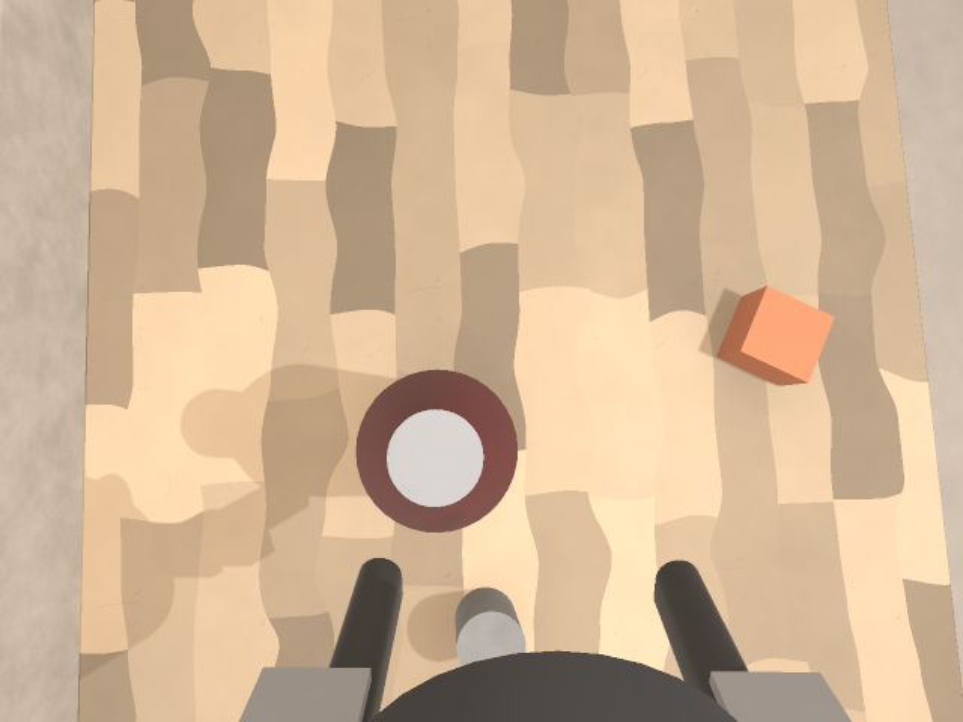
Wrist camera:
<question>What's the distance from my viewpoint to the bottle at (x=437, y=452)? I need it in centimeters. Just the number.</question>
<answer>19.1</answer>
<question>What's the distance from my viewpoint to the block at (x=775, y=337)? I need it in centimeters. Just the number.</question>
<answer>34.5</answer>
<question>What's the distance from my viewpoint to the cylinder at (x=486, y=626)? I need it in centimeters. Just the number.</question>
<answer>30.7</answer>
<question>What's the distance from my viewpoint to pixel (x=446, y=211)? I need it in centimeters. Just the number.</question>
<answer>37.3</answer>
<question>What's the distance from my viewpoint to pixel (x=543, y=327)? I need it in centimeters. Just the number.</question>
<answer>37.0</answer>
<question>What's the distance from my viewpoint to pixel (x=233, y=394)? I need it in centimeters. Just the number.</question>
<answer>35.5</answer>
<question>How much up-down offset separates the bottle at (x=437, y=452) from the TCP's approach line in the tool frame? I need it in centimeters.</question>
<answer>up: 1.6</answer>
